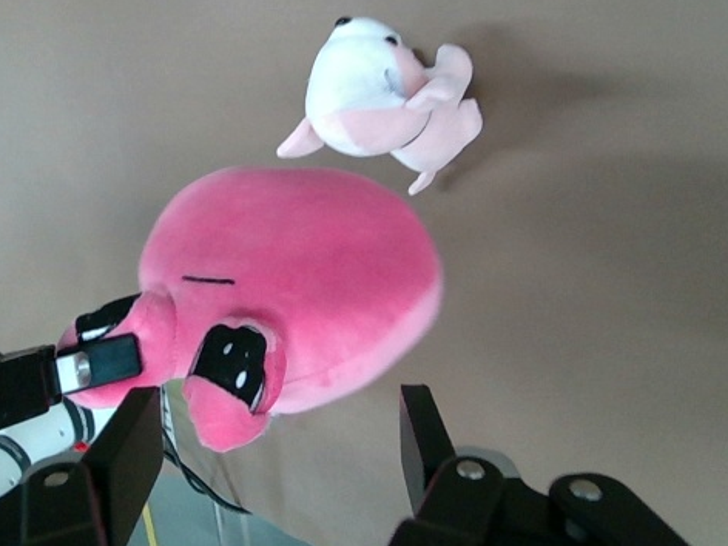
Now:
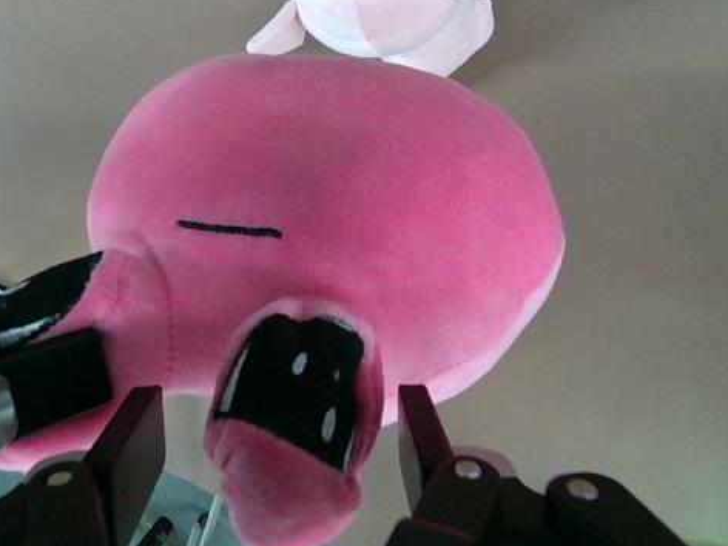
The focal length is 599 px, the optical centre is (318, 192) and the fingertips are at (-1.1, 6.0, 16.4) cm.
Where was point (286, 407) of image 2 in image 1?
[218, 369]
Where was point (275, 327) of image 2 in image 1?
[217, 331]
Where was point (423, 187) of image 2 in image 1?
[317, 252]
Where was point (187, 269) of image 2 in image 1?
[186, 303]
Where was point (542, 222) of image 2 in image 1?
[409, 271]
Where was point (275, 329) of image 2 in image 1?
[217, 331]
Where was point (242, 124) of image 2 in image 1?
[219, 218]
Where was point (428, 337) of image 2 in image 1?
[321, 341]
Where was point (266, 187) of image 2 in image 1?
[228, 255]
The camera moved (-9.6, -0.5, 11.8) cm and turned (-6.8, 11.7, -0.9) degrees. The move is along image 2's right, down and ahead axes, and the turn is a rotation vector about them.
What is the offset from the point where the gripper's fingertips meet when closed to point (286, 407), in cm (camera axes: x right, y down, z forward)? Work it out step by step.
In image 1: (218, 369)
Lens distortion: small
With the camera's turn undone = (218, 369) rotated by (6.8, -11.7, 0.9) degrees = (88, 299)
Shift in x = 88 − 286 = -198 px
Pixels from centre = 88 − 318 = -230 px
Depth = (focal length × move right − pixels from centre × move ahead) / shift = (599 × (-9.6) − (-230) × 11.8) / (-198) = (-5750.4 − (-2714)) / (-198) = -3036.4 / (-198) = 15.3 cm
Right of the camera = (x − centre x) × depth / focal length = (286 − 318) × 15.3 / 599 = -0.8 cm
Down from the camera = (y − centre y) × depth / focal length = (407 − 192) × 15.3 / 599 = 5.5 cm
Offset = (right, down, depth) − fingertips = (-0.8, 5.5, 15.3) − (-1.1, 6.0, 16.4) = (0.3, -0.5, -1.1) cm
Between the fingers? yes
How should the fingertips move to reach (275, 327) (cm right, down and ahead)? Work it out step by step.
In image 1: (217, 331)
Lens distortion: small
With the camera's turn undone = (217, 331) rotated by (6.8, -11.7, 0.9) degrees = (87, 261)
Shift in x = 87 − 275 = -188 px
Pixels from centre = 87 − 318 = -231 px
Depth = (focal length × move right − pixels from centre × move ahead) / shift = (599 × (-9.6) − (-231) × 11.8) / (-188) = (-5750.4 − (-2725.8)) / (-188) = -3024.6 / (-188) = 16.1 cm
Right of the camera = (x − centre x) × depth / focal length = (275 − 318) × 16.1 / 599 = -1.2 cm
Down from the camera = (y − centre y) × depth / focal length = (327 − 192) × 16.1 / 599 = 3.6 cm
Offset = (right, down, depth) − fingertips = (-1.2, 3.6, 16.1) − (-1.1, 6.0, 16.4) = (-0.1, -2.4, -0.3) cm
Between the fingers? no
